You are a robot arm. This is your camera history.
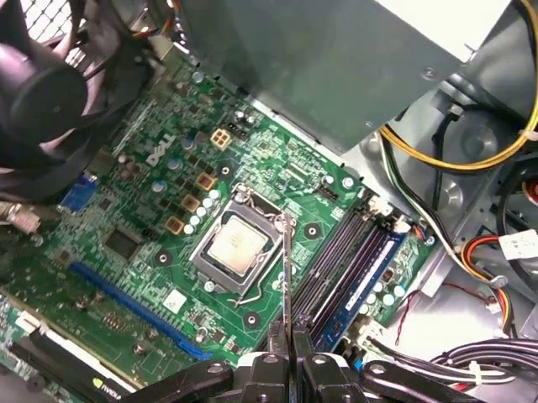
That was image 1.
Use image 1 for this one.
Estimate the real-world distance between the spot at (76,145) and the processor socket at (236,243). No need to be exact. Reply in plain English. Going straight from the spot at (76,145) to the processor socket at (236,243) covers 4 inches.
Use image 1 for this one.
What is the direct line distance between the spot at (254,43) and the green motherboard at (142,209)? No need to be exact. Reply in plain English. The green motherboard at (142,209) lies at a distance from the spot at (254,43) of about 5 inches.
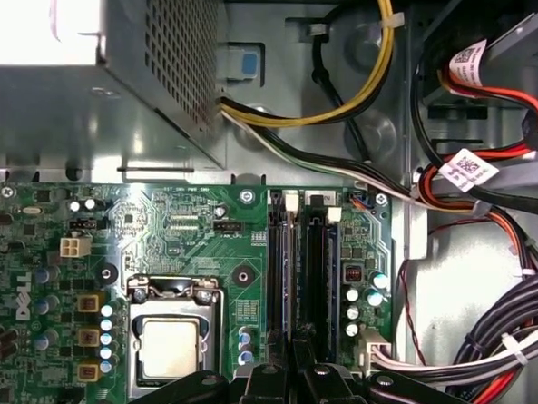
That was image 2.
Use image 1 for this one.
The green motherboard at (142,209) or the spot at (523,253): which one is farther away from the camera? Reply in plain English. Between the green motherboard at (142,209) and the spot at (523,253), the one lying at greater depth is the green motherboard at (142,209).
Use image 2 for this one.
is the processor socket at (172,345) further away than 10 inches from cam No.
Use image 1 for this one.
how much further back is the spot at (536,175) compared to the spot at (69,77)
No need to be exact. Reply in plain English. Along the optical axis, the spot at (536,175) is offset behind the spot at (69,77) by 3 inches.
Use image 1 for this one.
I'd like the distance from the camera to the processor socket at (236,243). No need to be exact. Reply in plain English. The processor socket at (236,243) is at a depth of 9 inches.
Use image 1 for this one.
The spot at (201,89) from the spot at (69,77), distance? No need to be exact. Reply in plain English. Measured point to point, the spot at (201,89) and the spot at (69,77) are 5 inches apart.
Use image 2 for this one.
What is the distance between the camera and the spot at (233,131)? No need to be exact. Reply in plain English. Relative to the camera, the spot at (233,131) sits at a depth of 8 inches.
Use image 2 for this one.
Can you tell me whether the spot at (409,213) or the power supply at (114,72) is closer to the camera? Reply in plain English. Of the spot at (409,213) and the power supply at (114,72), the lower depth value goes to the power supply at (114,72).
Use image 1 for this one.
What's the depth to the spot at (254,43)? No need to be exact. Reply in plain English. The z-distance from the camera to the spot at (254,43) is 7 inches.
